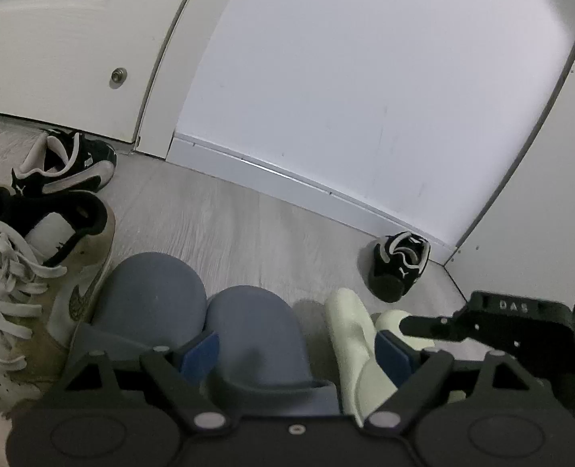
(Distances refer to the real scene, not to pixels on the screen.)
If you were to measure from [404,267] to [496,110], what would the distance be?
1.524ft

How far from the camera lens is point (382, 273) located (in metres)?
0.466

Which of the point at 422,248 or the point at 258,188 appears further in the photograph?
the point at 258,188

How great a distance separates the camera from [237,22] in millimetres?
410

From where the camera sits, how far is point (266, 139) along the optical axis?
54.1 cm

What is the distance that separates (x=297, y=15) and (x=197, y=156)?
31.5cm

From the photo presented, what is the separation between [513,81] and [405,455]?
77.6 cm

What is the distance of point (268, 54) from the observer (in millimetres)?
452

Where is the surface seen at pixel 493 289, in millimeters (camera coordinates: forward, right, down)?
(576, 484, 122)

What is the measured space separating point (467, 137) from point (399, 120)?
18.4 cm

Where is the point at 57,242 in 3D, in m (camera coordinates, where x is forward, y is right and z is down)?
(0.179, -0.176, 0.002)

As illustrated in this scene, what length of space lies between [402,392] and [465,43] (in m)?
0.661

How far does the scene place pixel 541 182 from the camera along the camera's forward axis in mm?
512

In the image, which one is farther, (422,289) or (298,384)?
(422,289)

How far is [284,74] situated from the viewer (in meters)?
0.475

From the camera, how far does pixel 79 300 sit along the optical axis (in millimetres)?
190

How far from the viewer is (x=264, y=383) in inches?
9.14

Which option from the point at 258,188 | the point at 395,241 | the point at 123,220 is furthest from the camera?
the point at 258,188

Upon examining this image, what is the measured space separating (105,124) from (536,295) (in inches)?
36.70

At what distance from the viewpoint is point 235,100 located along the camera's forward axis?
0.493 metres

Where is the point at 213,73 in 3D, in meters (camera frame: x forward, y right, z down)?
(0.459, -0.129, -0.279)

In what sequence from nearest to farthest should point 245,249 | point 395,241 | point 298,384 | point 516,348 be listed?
point 516,348 → point 298,384 → point 245,249 → point 395,241

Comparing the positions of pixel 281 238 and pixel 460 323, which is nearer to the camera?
pixel 460 323
